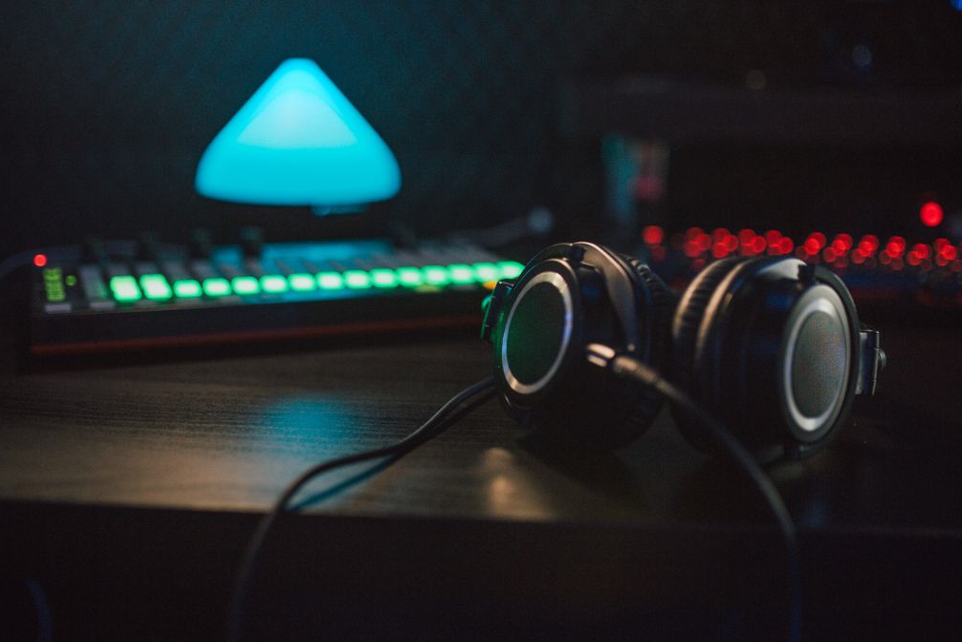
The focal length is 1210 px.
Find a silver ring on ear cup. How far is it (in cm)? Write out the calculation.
Position in the image: (565, 333)
Edge pixels: (521, 393), (555, 272)
Span in pixels = √((555 − 521)² + (393 − 272)²) = 126 px
True span ≈ 6.1 cm
Distance from the camera = focal length × true span / span in pixels = 1210 × 6.1 / 126 = 58.6 cm
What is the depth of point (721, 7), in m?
1.237
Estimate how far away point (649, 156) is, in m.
0.993
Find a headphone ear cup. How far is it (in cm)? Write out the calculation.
Position in the image: (690, 340)
Edge pixels: (683, 436), (710, 264)
Span in pixels = √((710 − 683)² + (436 − 264)²) = 174 px
True span ≈ 8.1 cm
Distance from the camera = focal length × true span / span in pixels = 1210 × 8.1 / 174 = 56.3 cm
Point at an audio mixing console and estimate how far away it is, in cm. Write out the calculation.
Position in the image: (251, 290)
Edge pixels: (31, 301), (521, 266)
Span in pixels = √((521 − 31)² + (301 − 266)²) = 491 px
True span ≈ 32.7 cm
Distance from the camera = focal length × true span / span in pixels = 1210 × 32.7 / 491 = 80.6 cm
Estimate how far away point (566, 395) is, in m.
0.572
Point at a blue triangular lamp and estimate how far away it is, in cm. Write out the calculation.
Position in the image: (298, 147)
Edge pixels: (208, 145), (394, 154)
Span in pixels = √((394 − 208)² + (154 − 145)²) = 186 px
True span ≈ 15.2 cm
Distance from the camera = focal length × true span / span in pixels = 1210 × 15.2 / 186 = 98.9 cm
